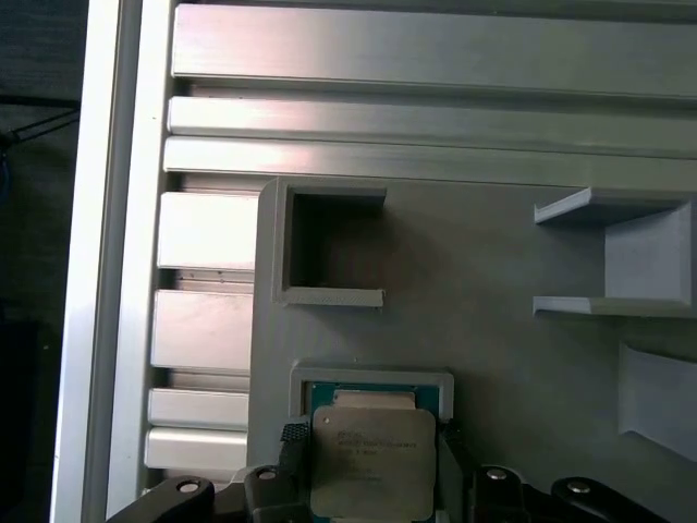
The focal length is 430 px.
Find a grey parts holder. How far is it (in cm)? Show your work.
Pixel: (647, 228)
Edge pixels: (615, 315), (616, 190)
Span in pixels = √((616 − 615)² + (315 − 190)²) = 125 px
Actual span ≈ 3.8 cm
Distance from the camera = focal length × actual span / span in pixels = 430 × 3.8 / 125 = 13.1 cm
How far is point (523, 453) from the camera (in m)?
0.162
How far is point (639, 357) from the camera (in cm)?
15.6
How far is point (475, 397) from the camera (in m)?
0.164
